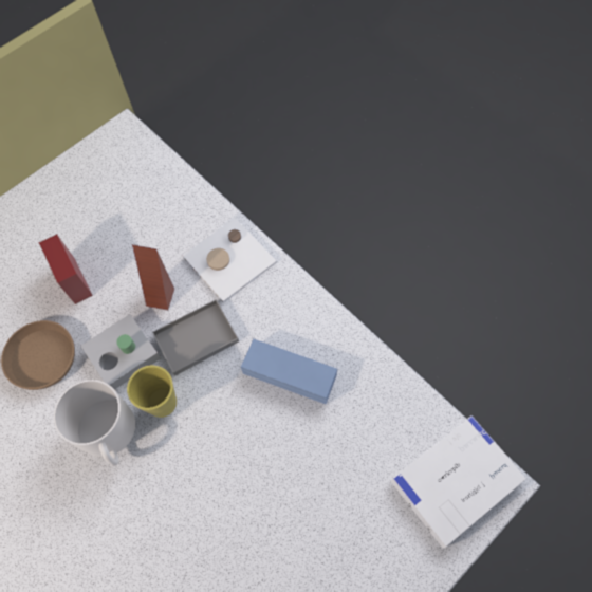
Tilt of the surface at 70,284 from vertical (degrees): 0
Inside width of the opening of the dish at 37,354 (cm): 11.4
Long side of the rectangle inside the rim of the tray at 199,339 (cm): 11.7
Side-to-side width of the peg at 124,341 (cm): 2.4
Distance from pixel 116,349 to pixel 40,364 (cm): 13.7
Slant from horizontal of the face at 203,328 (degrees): 0
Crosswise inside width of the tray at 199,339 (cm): 8.0
